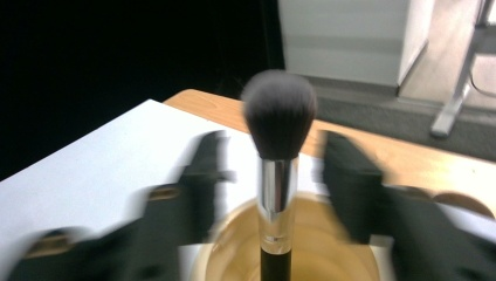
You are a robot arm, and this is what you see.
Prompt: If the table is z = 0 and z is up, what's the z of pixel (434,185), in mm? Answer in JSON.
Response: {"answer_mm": 0}

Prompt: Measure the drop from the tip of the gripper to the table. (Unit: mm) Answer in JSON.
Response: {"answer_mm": 145}

